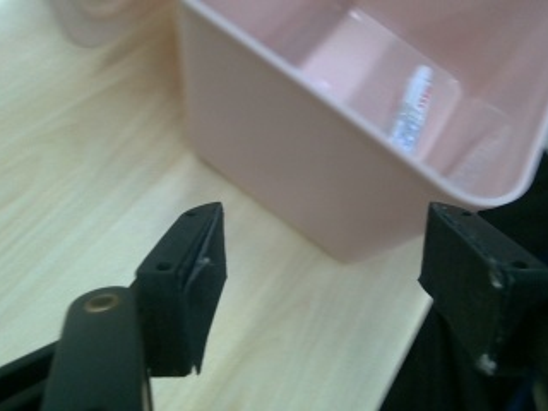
Input: How far back from the lens is pixel <238, 38>?
a. 10.5 inches
b. 5.1 inches
Output: b.
Input: Report the depth difference of pixel <531, 237> with respect to pixel <175, 74>.
a. 1.5 inches
b. 4.1 inches
c. 2.5 inches
Output: c.
Input: Under 3 inches from the camera, pixel <363, 256>?
a. No
b. Yes
Output: a.
